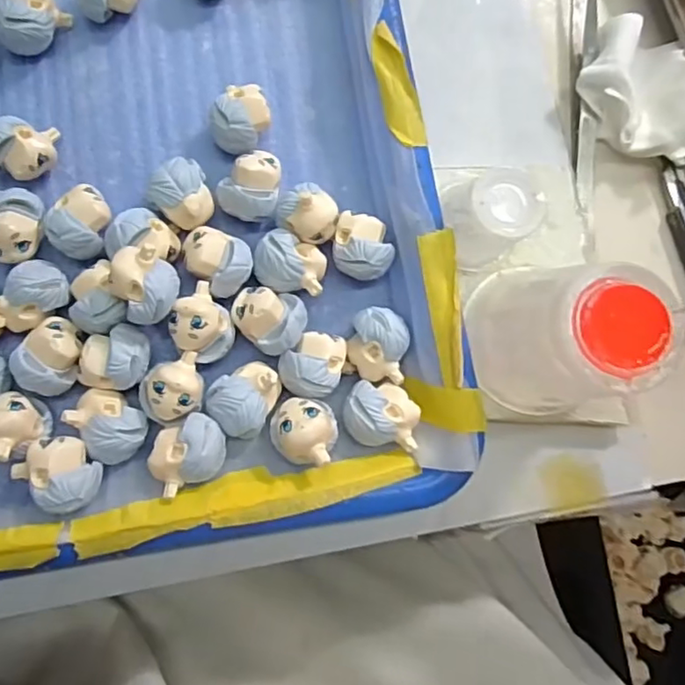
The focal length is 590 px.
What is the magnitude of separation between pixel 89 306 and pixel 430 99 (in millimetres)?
172

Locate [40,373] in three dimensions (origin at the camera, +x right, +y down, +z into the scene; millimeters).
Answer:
(-109, 11, 204)

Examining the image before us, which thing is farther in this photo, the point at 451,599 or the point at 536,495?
the point at 451,599

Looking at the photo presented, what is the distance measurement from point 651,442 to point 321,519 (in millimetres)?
144

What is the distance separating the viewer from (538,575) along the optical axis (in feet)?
1.375

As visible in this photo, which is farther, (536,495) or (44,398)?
(536,495)

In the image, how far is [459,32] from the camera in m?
0.265

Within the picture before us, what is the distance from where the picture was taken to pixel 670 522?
1.721 ft

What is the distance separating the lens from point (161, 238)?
217 millimetres

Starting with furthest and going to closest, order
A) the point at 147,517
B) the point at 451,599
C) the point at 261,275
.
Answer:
the point at 451,599 → the point at 261,275 → the point at 147,517

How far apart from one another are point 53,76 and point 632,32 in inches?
9.72

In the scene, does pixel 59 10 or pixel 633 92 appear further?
pixel 633 92

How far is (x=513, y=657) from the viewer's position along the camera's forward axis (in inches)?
10.28

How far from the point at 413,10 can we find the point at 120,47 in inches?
5.25

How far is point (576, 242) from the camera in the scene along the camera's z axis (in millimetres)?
255

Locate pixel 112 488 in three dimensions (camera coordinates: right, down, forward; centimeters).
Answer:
(-8.4, 5.2, 21.4)

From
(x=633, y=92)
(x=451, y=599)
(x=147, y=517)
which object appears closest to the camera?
(x=147, y=517)

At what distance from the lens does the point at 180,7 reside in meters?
0.236

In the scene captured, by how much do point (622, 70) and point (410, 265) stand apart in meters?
0.125

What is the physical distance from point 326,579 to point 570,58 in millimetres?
267

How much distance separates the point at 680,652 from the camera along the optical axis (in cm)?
51.6

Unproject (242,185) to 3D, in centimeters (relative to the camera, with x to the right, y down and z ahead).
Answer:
(-3.9, -6.1, 22.0)

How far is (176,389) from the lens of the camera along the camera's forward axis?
209 millimetres
